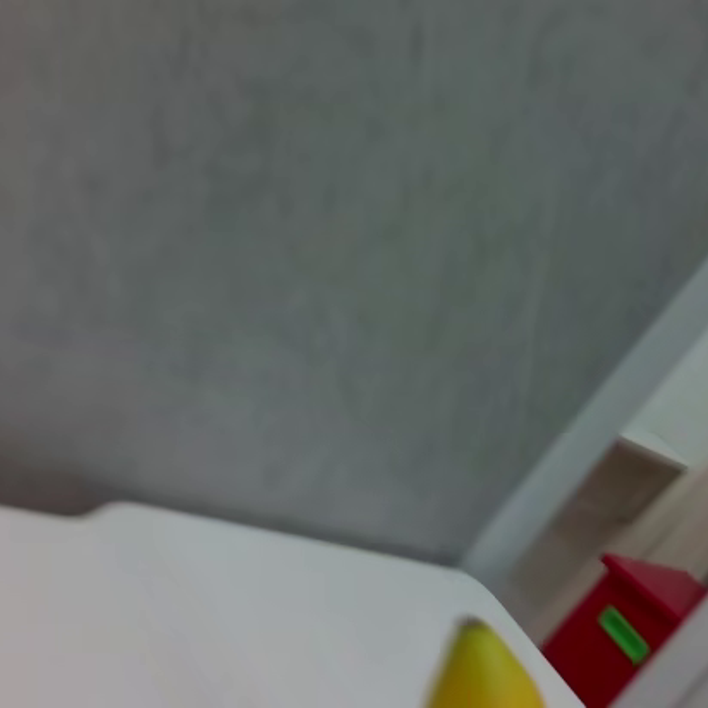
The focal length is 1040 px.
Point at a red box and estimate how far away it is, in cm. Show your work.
Location: (614, 626)
Edges: (587, 596), (652, 652)
Size in the image = sqrt((652 - 587)^2 + (652 - 596)^2) = 86 px
Real size: about 9.9 cm
Distance = focal length * real size / size in the image = 1040 * 9.9 / 86 = 119.7 cm
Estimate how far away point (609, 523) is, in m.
1.607
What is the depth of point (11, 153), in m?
0.447
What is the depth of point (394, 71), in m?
0.518
